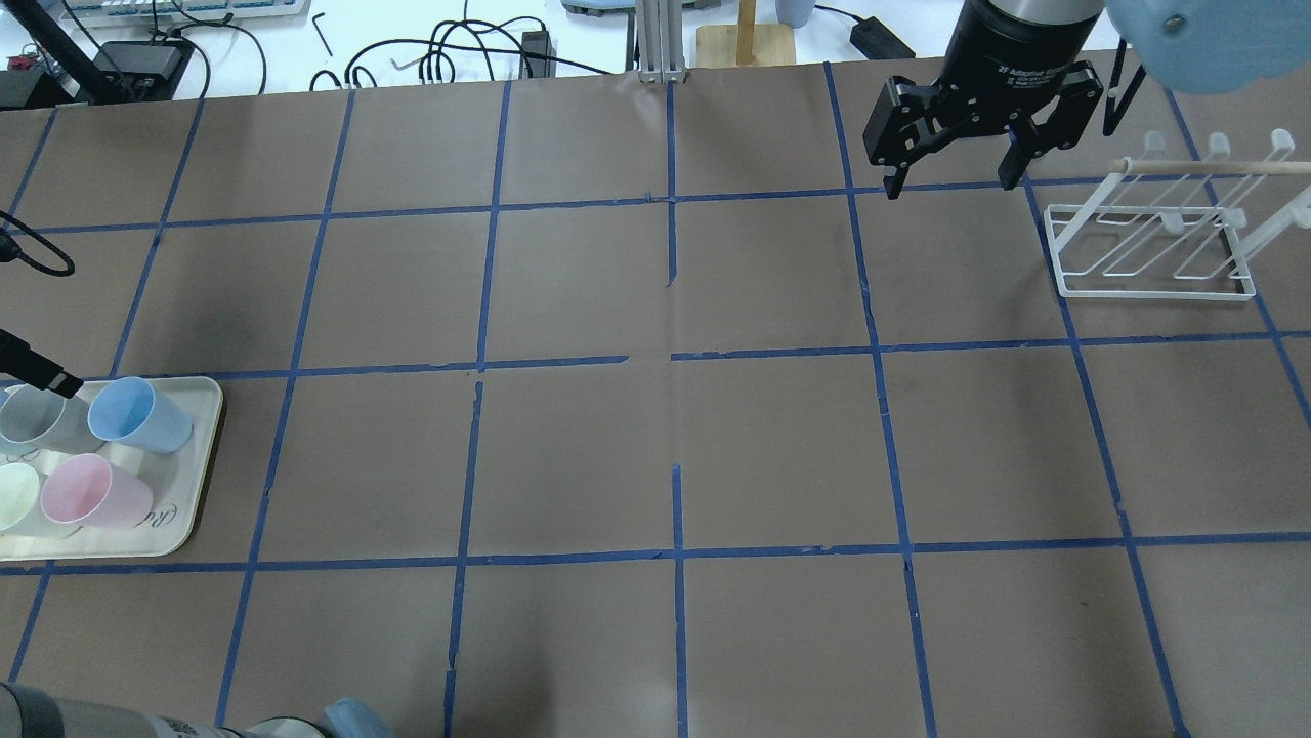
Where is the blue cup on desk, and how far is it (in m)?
(793, 13), 1.179 m
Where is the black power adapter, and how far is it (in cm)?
(871, 37), 116.2 cm
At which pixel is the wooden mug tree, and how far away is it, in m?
(745, 42), 1.144 m
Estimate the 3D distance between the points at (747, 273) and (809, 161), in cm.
19.8
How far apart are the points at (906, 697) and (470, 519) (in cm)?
49.8
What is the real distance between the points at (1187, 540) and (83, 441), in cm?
125.4
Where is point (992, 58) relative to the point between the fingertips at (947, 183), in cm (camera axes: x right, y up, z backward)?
-3.1, 3.8, 14.3
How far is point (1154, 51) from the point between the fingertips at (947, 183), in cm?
29.7
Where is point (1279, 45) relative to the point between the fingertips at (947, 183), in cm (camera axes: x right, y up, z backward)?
0.4, -2.5, 30.1
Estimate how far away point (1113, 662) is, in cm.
72.0
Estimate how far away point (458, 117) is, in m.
1.065
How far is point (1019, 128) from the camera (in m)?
0.496
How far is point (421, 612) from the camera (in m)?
0.775
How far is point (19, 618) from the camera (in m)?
0.799
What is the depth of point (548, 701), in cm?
73.3
